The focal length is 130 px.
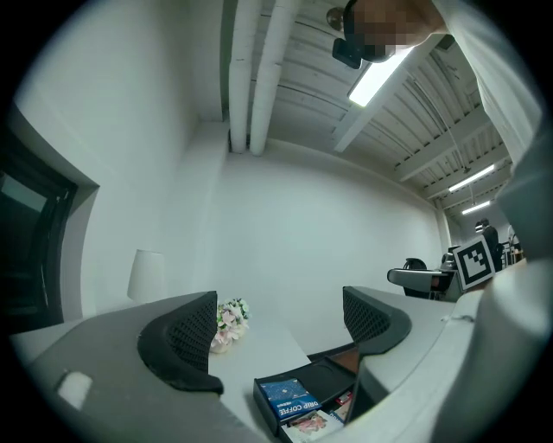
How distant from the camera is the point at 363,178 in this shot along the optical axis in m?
1.739

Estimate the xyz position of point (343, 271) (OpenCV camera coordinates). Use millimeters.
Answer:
(720, 550, 1304)

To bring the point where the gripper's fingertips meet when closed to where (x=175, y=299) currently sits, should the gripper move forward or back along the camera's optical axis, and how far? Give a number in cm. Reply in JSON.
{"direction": "back", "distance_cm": 5.1}

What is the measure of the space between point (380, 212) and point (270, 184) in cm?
165.7

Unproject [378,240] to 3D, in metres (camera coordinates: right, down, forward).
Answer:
(1.357, 0.252, 1.516)

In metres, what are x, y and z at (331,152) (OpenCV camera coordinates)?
(0.718, -0.935, 1.575)

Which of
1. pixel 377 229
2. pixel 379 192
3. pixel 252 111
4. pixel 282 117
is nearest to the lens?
pixel 252 111

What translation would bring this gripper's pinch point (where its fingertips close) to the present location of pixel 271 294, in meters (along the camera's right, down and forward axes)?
(-0.069, 0.622, 1.001)

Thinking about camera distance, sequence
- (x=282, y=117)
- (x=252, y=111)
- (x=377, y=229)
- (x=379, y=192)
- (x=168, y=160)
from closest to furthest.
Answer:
(x=168, y=160)
(x=252, y=111)
(x=282, y=117)
(x=377, y=229)
(x=379, y=192)

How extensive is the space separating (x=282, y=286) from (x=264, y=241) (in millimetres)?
461

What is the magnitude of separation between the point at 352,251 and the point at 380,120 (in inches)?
71.42

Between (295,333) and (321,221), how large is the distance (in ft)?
3.920

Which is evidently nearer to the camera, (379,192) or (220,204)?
(220,204)

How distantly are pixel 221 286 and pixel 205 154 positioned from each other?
125.6 cm

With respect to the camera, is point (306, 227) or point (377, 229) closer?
point (306, 227)

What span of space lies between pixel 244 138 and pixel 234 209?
816mm

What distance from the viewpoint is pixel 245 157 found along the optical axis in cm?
141.8

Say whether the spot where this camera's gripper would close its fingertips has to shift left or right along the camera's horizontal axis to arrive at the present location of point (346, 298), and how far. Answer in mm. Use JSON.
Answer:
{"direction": "right", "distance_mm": 41}

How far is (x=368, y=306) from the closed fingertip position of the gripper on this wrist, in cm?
6.9

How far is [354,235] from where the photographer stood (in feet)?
4.747

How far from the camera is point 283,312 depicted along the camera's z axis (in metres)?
1.085

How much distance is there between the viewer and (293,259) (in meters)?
1.235

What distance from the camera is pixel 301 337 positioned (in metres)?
1.039

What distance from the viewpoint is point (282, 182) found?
142.5 centimetres

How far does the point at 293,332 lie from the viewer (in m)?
1.043

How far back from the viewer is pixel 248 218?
49.02 inches

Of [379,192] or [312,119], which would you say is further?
[379,192]
